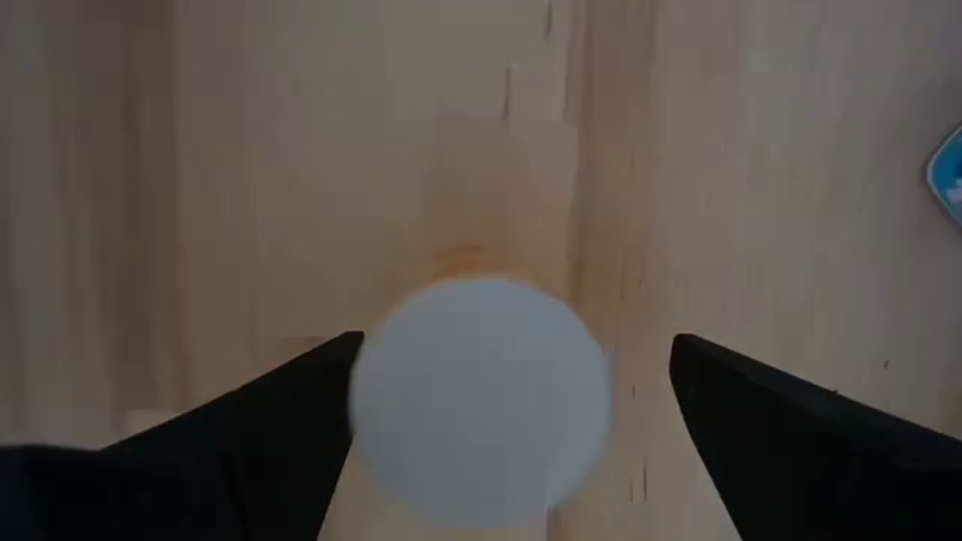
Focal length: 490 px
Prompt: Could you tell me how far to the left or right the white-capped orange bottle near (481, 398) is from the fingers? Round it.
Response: About 1 centimetre left, I think.

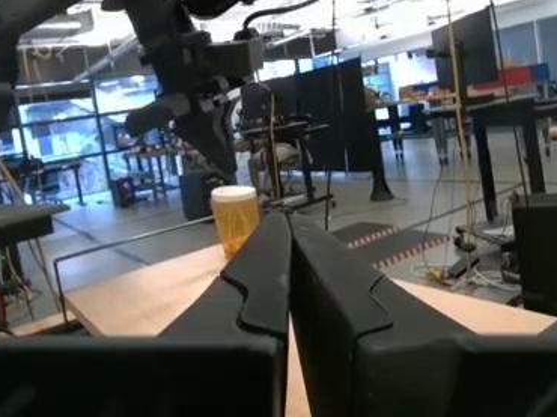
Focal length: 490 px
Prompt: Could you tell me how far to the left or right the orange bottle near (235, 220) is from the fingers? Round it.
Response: About 2 centimetres left, I think.

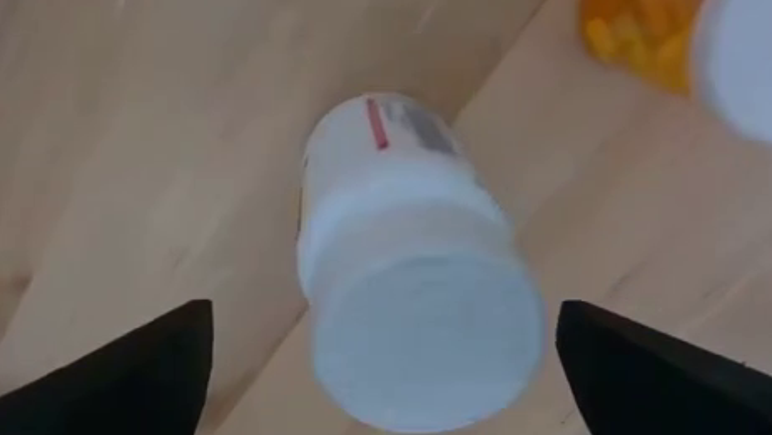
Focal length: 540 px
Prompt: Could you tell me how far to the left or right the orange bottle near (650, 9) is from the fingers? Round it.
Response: About 6 centimetres right, I think.

